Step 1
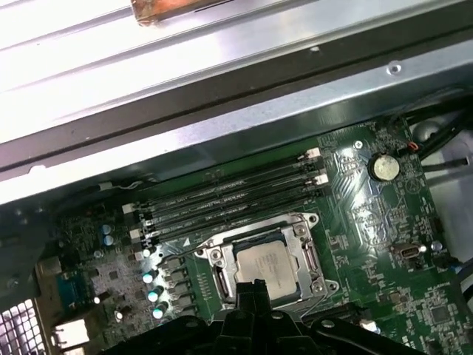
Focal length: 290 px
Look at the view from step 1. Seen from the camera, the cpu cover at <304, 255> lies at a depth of 22.8 centimetres.
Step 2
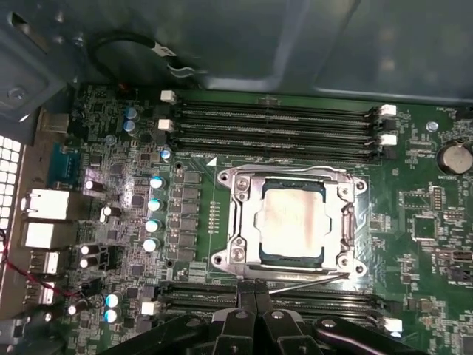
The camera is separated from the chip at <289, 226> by 19.0 centimetres.
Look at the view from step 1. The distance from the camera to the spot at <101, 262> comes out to 24.0 centimetres.
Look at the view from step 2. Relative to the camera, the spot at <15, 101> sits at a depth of 14.2 centimetres.
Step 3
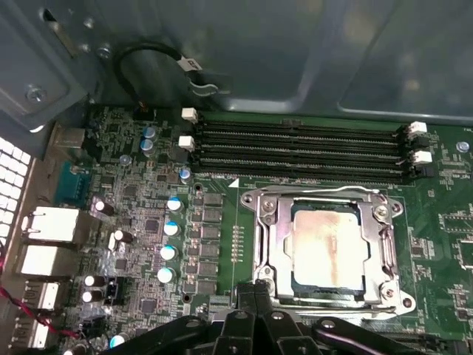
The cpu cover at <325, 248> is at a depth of 16.9 centimetres.
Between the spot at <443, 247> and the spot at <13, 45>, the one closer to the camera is the spot at <13, 45>.
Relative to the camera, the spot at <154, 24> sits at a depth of 14.2 centimetres.
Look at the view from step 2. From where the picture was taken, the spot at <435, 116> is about 21.0 centimetres away.
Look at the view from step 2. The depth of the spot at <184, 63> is 18.6 centimetres.
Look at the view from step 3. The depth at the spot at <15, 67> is 11.7 centimetres.
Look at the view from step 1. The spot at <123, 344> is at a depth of 9.5 centimetres.
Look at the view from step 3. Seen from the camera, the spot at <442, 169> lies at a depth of 19.5 centimetres.
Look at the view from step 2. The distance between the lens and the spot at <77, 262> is 19.3 centimetres.
